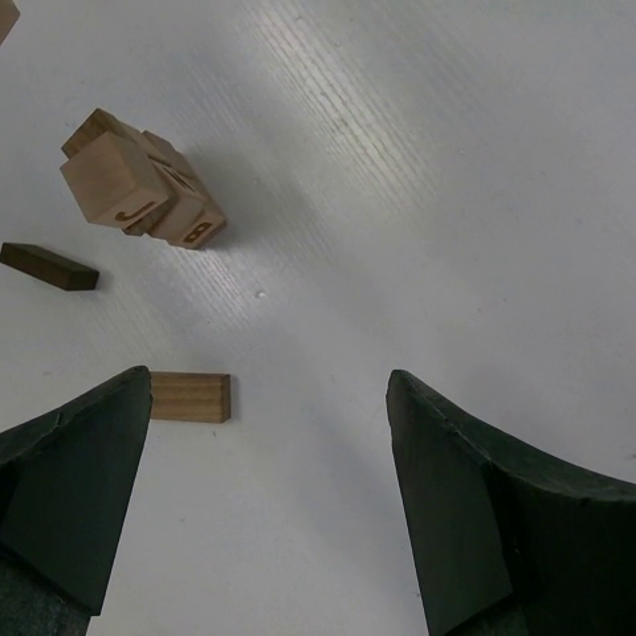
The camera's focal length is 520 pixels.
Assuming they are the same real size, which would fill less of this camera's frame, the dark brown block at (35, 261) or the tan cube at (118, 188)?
the dark brown block
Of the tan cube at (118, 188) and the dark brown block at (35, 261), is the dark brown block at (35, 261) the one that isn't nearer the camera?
yes
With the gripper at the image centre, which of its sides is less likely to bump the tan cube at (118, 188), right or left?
right
